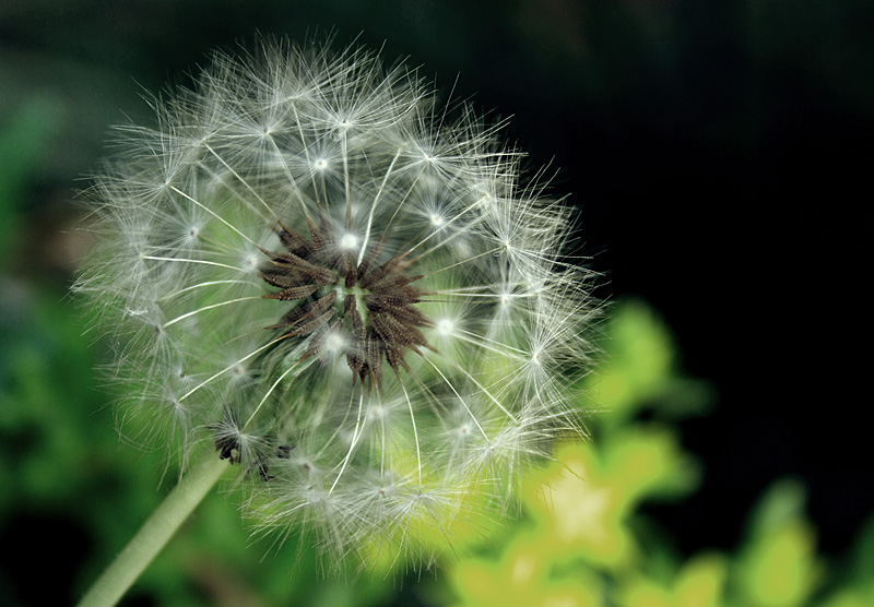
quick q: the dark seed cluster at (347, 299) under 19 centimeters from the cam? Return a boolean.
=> True
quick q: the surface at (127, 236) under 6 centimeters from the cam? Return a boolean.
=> False
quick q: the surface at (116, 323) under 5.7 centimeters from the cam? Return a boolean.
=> False
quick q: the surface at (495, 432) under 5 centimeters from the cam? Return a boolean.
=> False
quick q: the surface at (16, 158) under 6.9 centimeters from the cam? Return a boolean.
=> False
